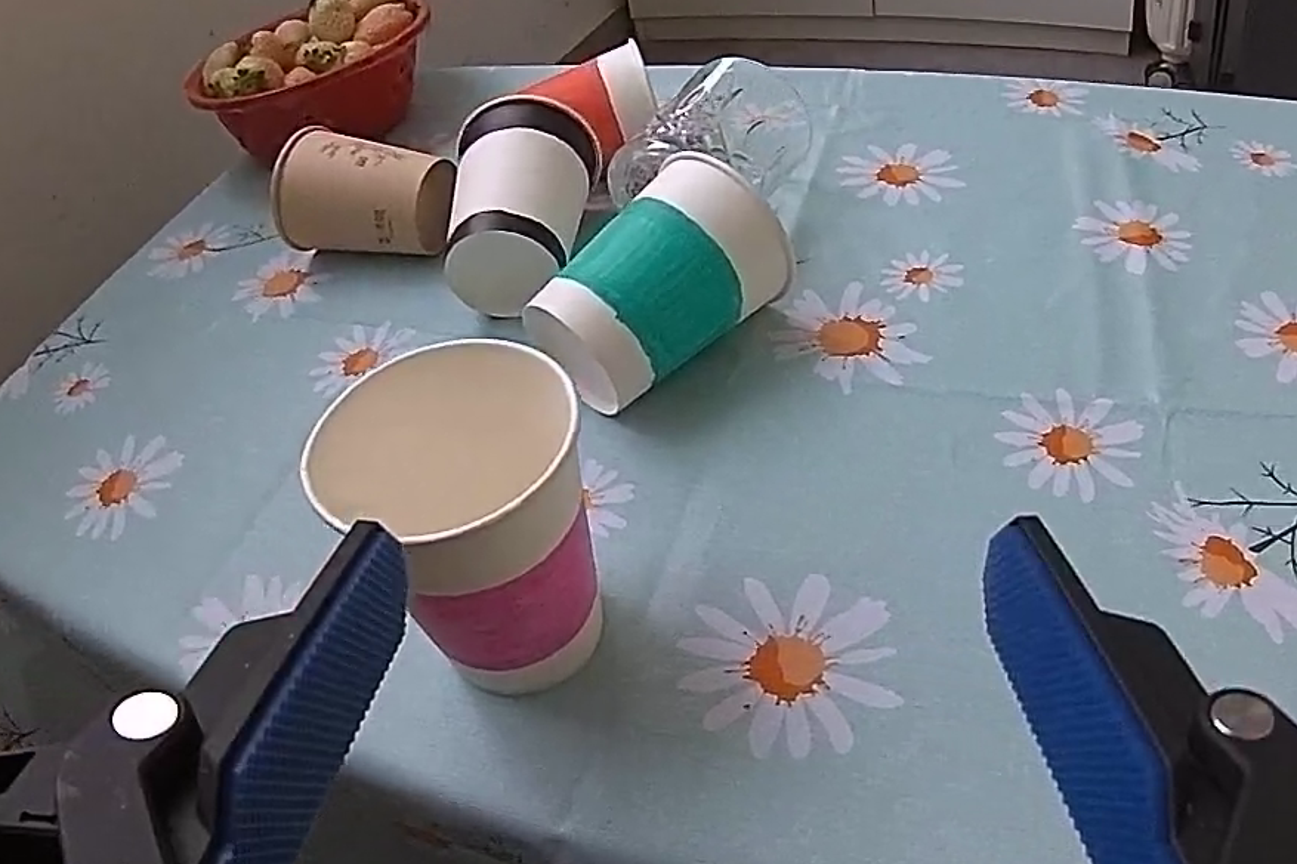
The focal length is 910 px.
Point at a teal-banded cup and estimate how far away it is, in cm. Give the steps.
Location: (695, 250)
Edge pixels: (601, 227), (714, 340)
Span in the image = √((714 - 601)² + (340 - 227)²) = 160 px
True span ≈ 6.1 cm
Depth = focal length × true span / span in the image = 910 × 6.1 / 160 = 34.7 cm
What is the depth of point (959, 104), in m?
0.53
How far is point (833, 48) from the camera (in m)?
1.69
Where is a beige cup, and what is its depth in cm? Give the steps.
Location: (367, 197)
Edge pixels: (348, 250), (371, 141)
Span in the image = √((371 - 348)² + (250 - 141)²) = 111 px
True span ≈ 5.8 cm
Depth = focal length × true span / span in the image = 910 × 5.8 / 111 = 47.5 cm
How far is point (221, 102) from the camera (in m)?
0.52
